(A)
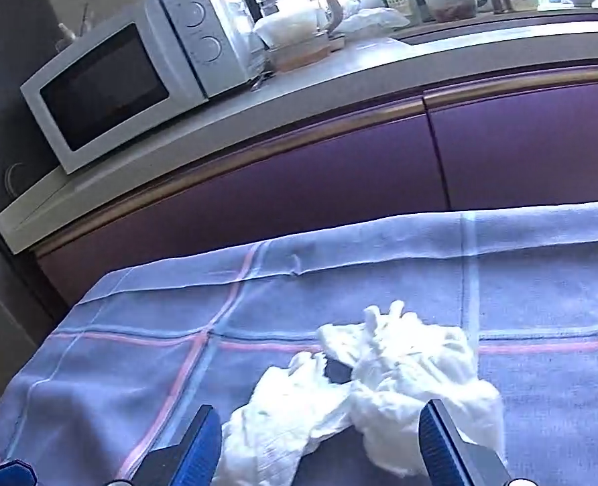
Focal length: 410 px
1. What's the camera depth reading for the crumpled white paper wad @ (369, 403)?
Around 15.0 centimetres
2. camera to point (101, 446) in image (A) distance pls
Around 20.2 centimetres
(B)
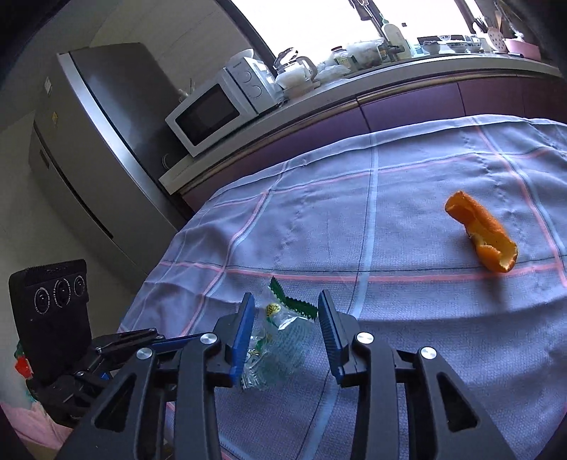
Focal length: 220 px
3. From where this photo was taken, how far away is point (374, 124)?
Around 49.8 centimetres
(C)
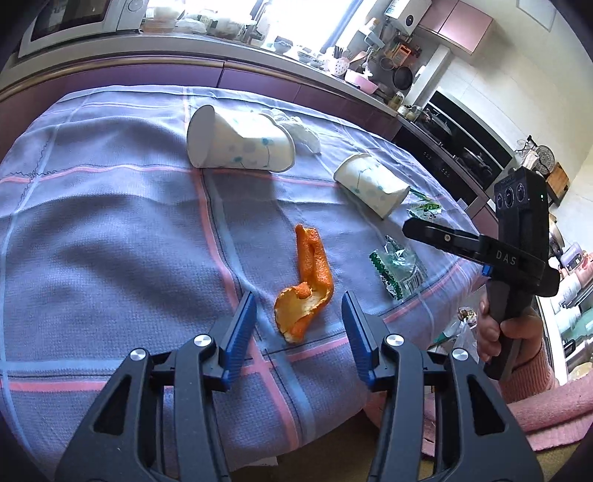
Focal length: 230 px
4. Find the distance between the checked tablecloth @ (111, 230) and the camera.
Around 9.5 centimetres
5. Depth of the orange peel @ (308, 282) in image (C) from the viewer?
Around 13.6 centimetres
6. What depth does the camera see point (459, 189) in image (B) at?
Around 14.5 centimetres
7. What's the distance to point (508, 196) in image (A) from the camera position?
Around 52.6 centimetres
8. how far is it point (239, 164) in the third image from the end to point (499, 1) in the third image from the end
Around 75.3 centimetres
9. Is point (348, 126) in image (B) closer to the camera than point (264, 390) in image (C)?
No
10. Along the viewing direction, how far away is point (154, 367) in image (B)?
Around 6.1 centimetres
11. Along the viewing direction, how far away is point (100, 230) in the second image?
Around 86.1 centimetres
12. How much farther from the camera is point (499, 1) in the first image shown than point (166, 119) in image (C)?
58.6 centimetres
